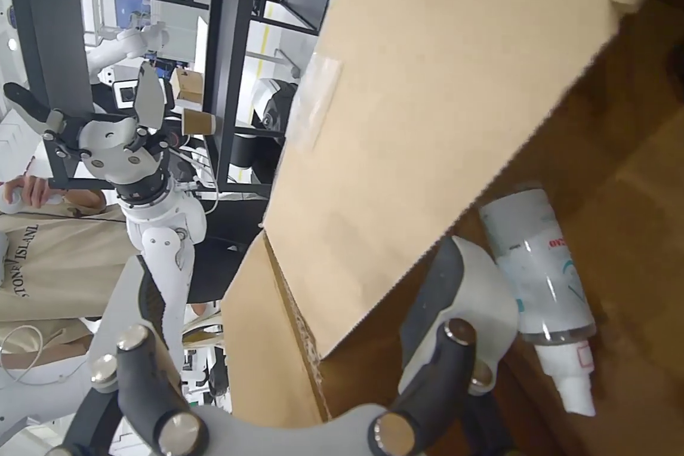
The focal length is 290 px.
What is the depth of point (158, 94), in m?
0.27
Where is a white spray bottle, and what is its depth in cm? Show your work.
Location: (543, 280)
Endpoints: (511, 194), (588, 416)
Apparent size = √((588 - 511)² + (416 - 194)²) = 235 px
Physical size ≈ 13.7 cm
Depth = focal length · physical size / apparent size = 290 · 13.7 / 235 = 16.9 cm
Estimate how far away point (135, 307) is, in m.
0.09
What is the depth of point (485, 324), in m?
0.08
